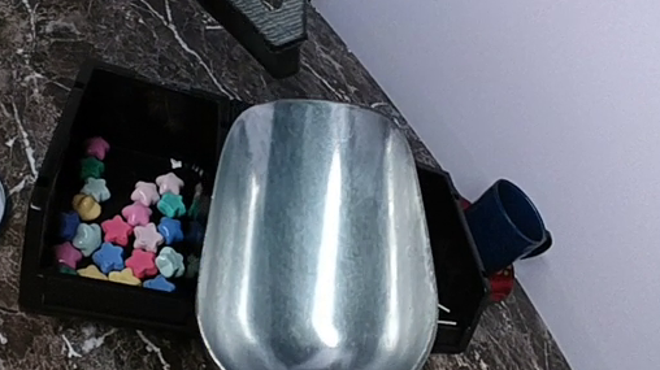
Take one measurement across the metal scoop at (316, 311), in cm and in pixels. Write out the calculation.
Real size ≈ 5.5 cm
Opposite edges: (198, 311), (435, 311)
Apparent size = 435 - 198 = 237 px
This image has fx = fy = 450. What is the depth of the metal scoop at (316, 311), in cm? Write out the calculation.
Distance = focal length · real size / apparent size = 450 · 5.5 / 237 = 10.4 cm
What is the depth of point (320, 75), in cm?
60.4
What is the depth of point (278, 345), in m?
0.093
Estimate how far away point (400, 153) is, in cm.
12.5
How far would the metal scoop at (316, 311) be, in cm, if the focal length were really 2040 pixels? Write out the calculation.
Distance = focal length · real size / apparent size = 2040 · 5.5 / 237 = 47.3 cm
